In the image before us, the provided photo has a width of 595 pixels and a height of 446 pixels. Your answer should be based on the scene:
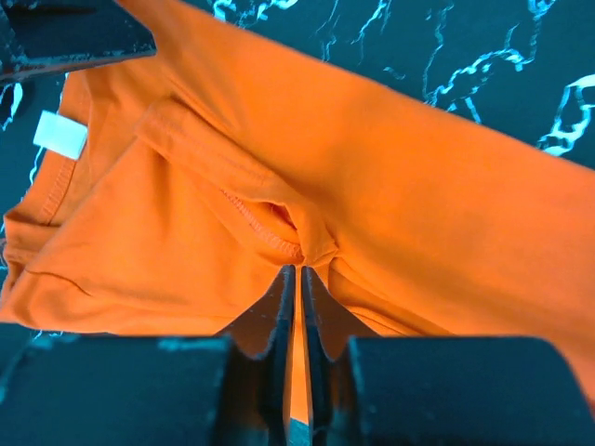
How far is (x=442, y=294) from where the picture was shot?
0.710 ft

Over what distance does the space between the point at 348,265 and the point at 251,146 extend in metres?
0.098

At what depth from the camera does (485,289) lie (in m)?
0.213

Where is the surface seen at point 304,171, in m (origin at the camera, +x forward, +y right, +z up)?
(0.231, 0.002, 0.035)

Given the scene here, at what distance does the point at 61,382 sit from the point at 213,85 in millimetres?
235

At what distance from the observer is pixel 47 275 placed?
0.829 ft

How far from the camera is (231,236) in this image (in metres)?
0.239

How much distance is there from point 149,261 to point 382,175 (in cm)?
16.5

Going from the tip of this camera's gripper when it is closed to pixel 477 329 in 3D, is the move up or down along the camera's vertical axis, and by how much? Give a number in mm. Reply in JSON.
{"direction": "down", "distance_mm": 40}

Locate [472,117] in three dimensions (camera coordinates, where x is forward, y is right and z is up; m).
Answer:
(0.214, 0.102, 0.065)

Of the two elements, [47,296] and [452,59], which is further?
[47,296]

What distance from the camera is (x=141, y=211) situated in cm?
24.8

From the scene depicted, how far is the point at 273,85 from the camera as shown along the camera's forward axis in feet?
0.761

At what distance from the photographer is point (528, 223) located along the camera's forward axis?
206 millimetres

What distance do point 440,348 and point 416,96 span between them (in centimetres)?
21.5

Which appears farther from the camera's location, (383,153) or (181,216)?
(181,216)

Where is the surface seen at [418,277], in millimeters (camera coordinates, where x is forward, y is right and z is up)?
(219, 71, -30)

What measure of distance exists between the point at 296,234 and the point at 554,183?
147 millimetres

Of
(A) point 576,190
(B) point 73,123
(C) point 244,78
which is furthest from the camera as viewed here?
(B) point 73,123

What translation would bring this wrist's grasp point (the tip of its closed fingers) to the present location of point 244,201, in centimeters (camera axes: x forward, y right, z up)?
(7.9, -3.4, 3.6)

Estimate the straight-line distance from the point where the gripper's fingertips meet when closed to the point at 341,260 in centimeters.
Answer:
8.3

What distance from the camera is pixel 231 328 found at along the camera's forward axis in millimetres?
86

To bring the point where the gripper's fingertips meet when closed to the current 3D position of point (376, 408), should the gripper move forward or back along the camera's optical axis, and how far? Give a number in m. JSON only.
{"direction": "back", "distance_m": 0.108}

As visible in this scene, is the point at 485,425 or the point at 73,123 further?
the point at 73,123

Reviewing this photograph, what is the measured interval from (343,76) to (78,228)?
0.204m

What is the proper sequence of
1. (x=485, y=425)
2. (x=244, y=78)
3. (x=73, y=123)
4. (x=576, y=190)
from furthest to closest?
(x=73, y=123) → (x=244, y=78) → (x=576, y=190) → (x=485, y=425)

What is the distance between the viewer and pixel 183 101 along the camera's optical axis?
9.33 inches
